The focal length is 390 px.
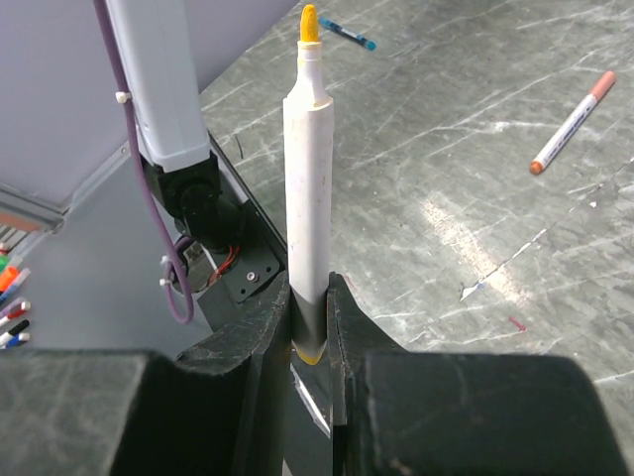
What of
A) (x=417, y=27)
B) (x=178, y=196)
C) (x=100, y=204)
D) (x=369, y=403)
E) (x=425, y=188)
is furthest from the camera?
(x=100, y=204)

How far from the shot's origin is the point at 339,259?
433 millimetres

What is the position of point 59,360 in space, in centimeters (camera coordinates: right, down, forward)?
(-2.3, 1.1, 3.4)

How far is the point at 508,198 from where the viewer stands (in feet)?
1.258

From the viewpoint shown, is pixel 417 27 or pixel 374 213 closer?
pixel 374 213

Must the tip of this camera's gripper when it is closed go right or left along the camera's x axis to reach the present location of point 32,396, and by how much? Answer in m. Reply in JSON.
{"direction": "left", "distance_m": 0.019}

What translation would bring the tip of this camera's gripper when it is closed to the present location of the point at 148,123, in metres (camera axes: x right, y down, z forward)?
(-0.144, -0.114, 0.178)

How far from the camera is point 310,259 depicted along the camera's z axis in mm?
113

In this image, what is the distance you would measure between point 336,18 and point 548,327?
491 millimetres

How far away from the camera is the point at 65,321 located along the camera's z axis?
565 millimetres

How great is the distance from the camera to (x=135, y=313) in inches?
20.38

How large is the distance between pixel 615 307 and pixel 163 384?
0.384 metres

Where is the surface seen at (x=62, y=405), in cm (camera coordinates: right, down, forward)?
(-2.1, 1.4, 3.1)

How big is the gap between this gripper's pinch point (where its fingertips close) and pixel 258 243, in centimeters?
32.7

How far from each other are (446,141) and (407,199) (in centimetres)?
7.9

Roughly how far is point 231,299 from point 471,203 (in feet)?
0.948

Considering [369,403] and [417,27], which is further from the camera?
[417,27]

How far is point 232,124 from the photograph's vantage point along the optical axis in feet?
1.884

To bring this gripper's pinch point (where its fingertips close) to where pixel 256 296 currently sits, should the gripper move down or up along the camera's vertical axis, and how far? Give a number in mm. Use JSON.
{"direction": "down", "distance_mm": 51}

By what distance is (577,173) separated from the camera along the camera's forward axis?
367 millimetres

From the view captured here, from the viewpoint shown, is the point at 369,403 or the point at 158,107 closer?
the point at 369,403

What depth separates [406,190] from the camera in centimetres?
42.9

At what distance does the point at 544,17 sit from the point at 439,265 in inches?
12.20

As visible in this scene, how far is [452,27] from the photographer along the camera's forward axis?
18.88 inches

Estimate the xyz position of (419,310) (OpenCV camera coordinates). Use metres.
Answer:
(0.093, 0.073, 0.381)

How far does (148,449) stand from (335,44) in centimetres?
58.9

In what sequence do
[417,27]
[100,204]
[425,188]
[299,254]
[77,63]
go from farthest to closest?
1. [100,204]
2. [77,63]
3. [417,27]
4. [425,188]
5. [299,254]
